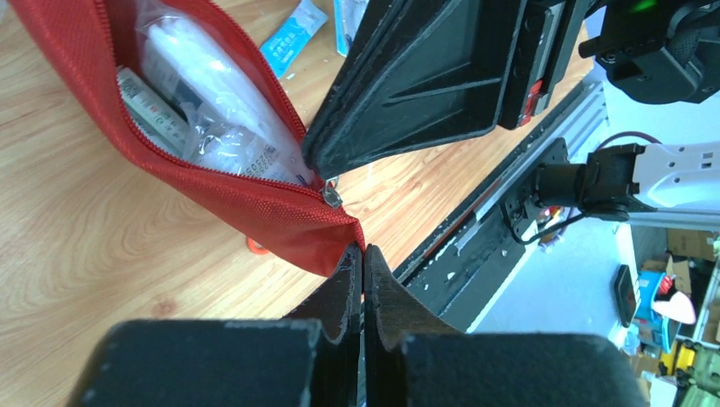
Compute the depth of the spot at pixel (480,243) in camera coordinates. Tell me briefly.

472 mm, roughly.

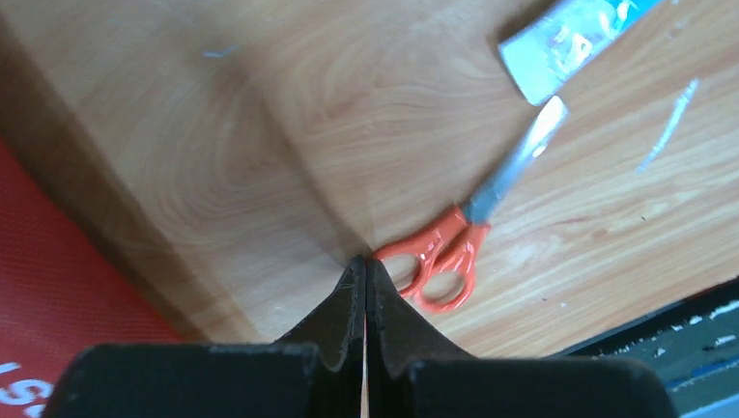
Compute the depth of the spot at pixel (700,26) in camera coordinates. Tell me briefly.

121 mm, roughly.

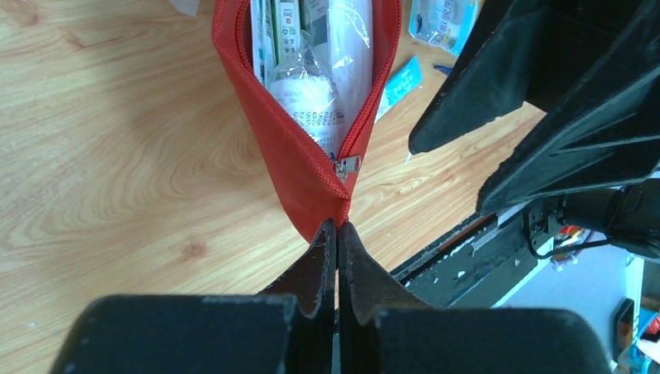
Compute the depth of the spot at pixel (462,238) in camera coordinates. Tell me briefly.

412 mm, roughly.

